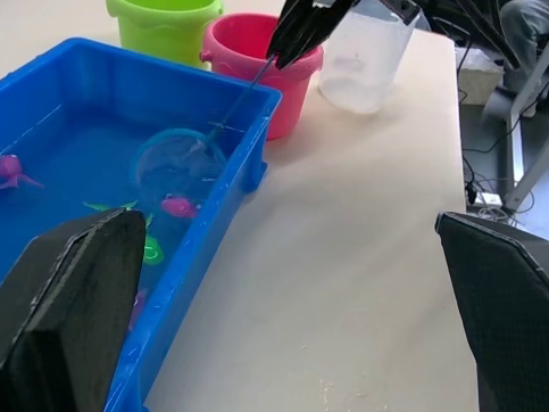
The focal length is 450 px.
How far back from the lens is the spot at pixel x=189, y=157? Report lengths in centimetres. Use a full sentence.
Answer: Looking through the camera, the spot at pixel x=189, y=157 is about 34.2cm away.
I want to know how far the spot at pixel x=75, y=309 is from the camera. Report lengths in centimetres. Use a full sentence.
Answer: The estimated depth of the spot at pixel x=75, y=309 from the camera is 6.3cm.
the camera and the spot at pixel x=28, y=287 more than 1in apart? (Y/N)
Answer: Y
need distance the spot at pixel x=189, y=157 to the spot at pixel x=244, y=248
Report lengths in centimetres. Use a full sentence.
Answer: The spot at pixel x=244, y=248 lies at a distance from the spot at pixel x=189, y=157 of about 8.7cm.
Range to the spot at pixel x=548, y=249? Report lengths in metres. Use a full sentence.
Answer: Along the camera's viewing axis, the spot at pixel x=548, y=249 is 0.074m out.
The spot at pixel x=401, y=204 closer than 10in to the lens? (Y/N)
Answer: N
